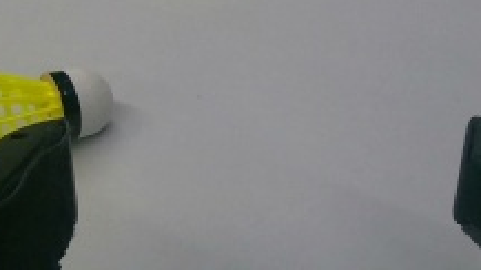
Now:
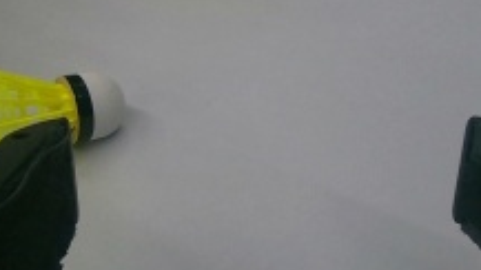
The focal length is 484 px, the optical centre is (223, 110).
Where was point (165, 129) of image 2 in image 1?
[155, 125]
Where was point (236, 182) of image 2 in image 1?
[228, 178]
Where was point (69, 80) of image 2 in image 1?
[54, 77]
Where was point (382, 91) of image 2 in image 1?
[377, 80]
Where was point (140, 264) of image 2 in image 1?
[131, 265]
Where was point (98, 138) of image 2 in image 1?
[86, 135]
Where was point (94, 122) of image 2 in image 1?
[81, 120]
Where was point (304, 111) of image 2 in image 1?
[298, 103]
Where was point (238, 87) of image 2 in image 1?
[229, 79]
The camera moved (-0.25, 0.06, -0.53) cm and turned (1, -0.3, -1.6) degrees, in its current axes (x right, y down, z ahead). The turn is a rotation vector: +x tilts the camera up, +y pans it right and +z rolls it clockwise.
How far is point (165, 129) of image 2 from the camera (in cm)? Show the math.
Match in image 1: (155, 125)
Lens distortion: small
Corrected for the turn = (155, 125) rotated by (-1, 0.3, 1.6) degrees = (157, 132)
Disparity in x = 157 - 165 = -8 px, too small to triangulate
Depth ~ 19.6 cm
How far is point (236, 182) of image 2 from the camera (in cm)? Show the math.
Match in image 1: (228, 178)
Lens distortion: small
Corrected for the turn = (228, 178) rotated by (-1, 0.3, 1.6) degrees = (229, 187)
Disparity in x = 229 - 236 = -7 px, too small to triangulate
Depth ~ 17.4 cm
